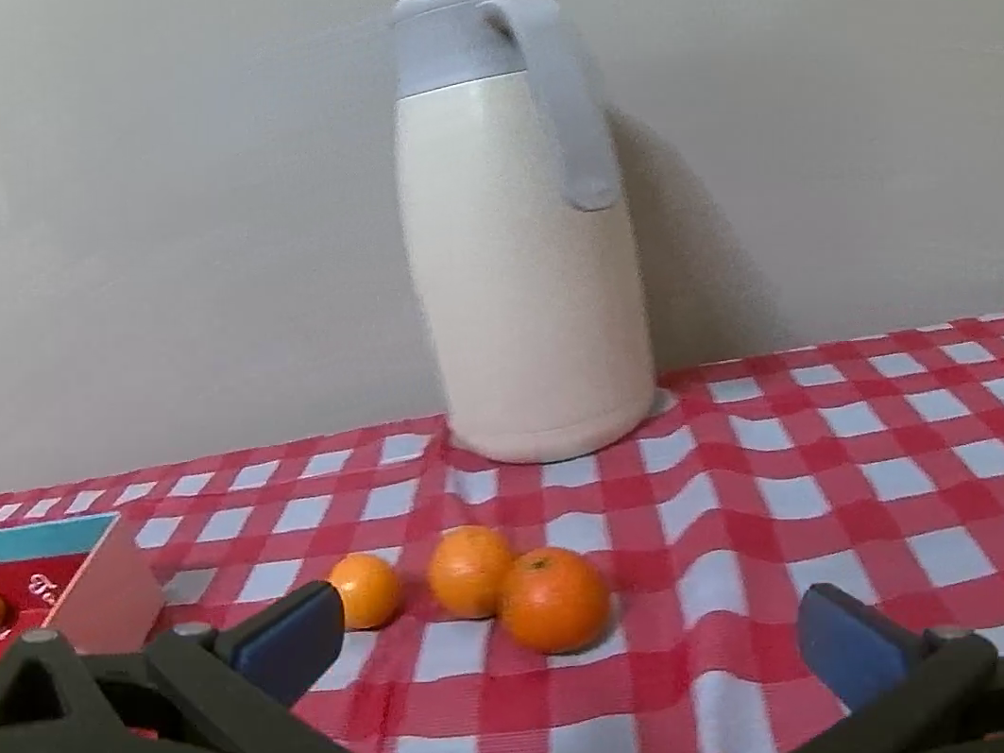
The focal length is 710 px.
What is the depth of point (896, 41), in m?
0.411
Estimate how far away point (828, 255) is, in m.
0.480
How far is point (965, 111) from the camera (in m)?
0.431
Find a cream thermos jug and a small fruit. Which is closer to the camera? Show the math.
Cream thermos jug: at (508, 180), depth ≈ 32.4 cm
Small fruit: at (555, 602), depth ≈ 24.8 cm
Compare the depths: 24.8 < 32.4
Closer: small fruit
